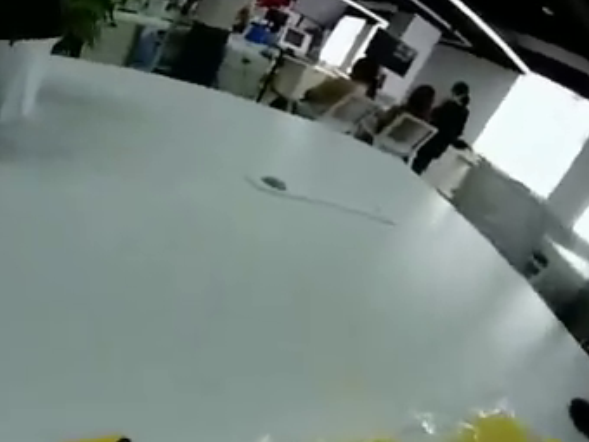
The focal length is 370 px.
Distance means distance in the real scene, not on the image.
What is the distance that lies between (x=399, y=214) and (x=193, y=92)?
583 mm

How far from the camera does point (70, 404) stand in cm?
16.7

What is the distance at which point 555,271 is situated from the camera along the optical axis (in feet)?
5.979

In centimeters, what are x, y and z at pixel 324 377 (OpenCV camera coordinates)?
(2.3, 12.5, 27.6)

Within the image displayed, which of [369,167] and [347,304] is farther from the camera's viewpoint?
[369,167]

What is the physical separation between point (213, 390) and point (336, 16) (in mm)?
3559

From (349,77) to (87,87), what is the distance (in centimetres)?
227.6

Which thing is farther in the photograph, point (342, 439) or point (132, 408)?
point (342, 439)

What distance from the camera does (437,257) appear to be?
62.3 centimetres

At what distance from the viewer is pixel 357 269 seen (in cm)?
45.2

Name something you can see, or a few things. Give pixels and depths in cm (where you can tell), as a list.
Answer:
- black mouse (586, 420): 34.7 cm
- potted plant (18, 4)
- large white table (21, 274): 22.4 cm

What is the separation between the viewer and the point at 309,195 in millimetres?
597

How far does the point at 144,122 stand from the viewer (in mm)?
574

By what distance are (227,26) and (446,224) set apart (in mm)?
2281

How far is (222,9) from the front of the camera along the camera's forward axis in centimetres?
229.1

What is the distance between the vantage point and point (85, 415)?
16.6cm

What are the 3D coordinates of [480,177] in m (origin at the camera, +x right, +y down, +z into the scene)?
(0.840, -0.220, 1.521)

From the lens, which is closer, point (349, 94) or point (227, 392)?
point (227, 392)
